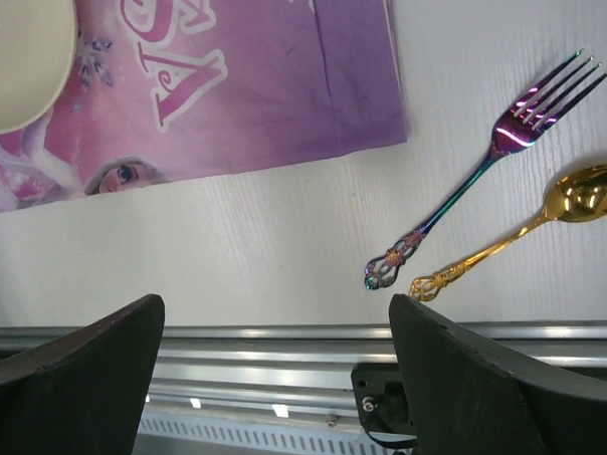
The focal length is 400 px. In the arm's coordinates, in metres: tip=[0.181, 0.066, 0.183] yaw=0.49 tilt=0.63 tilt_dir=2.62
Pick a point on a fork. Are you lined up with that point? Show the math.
Fork: at (534, 112)
Where the gripper would land if lowered vertically: (360, 199)
Error right in the image ≈ 0.105 m
Error up in the image ≈ 0.067 m
Image right, in the arm's axes = (cos(yaw), sin(yaw)) = (cos(0.49), sin(0.49)) = (0.882, 0.471)
Image up, in the arm's axes = (-sin(yaw), cos(yaw)) = (-0.471, 0.882)
Move = error right × image right + error up × image up = 0.105 × (0.882, 0.471) + 0.067 × (-0.471, 0.882) = (0.061, 0.109) m
Goal = tip + move = (0.181, 0.066) + (0.061, 0.109) = (0.242, 0.175) m
Distance to move = √(0.061² + 0.109²) = 0.125 m
Lined up (within 0.02 m)? 0.125 ≥ 0.02, so no
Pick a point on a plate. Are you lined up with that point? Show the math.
Plate: at (18, 40)
Where the gripper would land if lowered vertically: (360, 199)
Error right in the image ≈ -0.296 m
Error up in the image ≈ 0.117 m
Image right, in the arm's axes = (cos(yaw), sin(yaw)) = (cos(0.49), sin(0.49)) = (0.882, 0.471)
Image up, in the arm's axes = (-sin(yaw), cos(yaw)) = (-0.471, 0.882)
Move = error right × image right + error up × image up = -0.296 × (0.882, 0.471) + 0.117 × (-0.471, 0.882) = (-0.316, -0.036) m
Goal = tip + move = (0.181, 0.066) + (-0.316, -0.036) = (-0.135, 0.030) m
Distance to move = √((-0.316)² + (-0.036)²) = 0.318 m
Lined up (within 0.02 m)? 0.318 ≥ 0.02, so no
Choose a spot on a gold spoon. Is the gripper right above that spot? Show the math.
Gold spoon: at (577, 200)
Where the gripper would land if lowered vertically: (360, 199)
Error right in the image ≈ 0.137 m
Error up in the image ≈ 0.017 m
Image right, in the arm's axes = (cos(yaw), sin(yaw)) = (cos(0.49), sin(0.49)) = (0.882, 0.471)
Image up, in the arm's axes = (-sin(yaw), cos(yaw)) = (-0.471, 0.882)
Move = error right × image right + error up × image up = 0.137 × (0.882, 0.471) + 0.017 × (-0.471, 0.882) = (0.113, 0.080) m
Goal = tip + move = (0.181, 0.066) + (0.113, 0.080) = (0.294, 0.146) m
Distance to move = √(0.113² + 0.080²) = 0.138 m
Lined up (within 0.02 m)? 0.138 ≥ 0.02, so no
